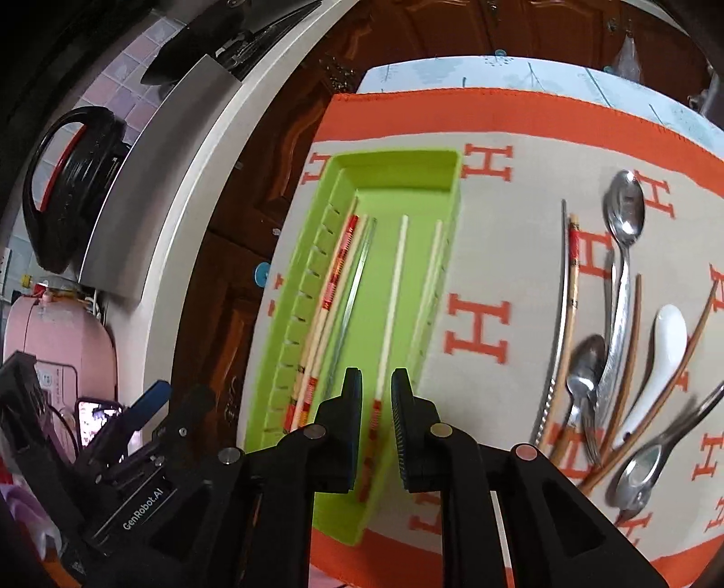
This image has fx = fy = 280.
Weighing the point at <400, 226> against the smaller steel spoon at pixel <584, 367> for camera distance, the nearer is the smaller steel spoon at pixel <584, 367>.
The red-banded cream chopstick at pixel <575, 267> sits 16.4 cm from the camera.
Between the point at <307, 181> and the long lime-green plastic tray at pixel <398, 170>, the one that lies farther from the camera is the point at <307, 181>.
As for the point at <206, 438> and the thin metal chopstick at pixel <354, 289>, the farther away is the point at <206, 438>.
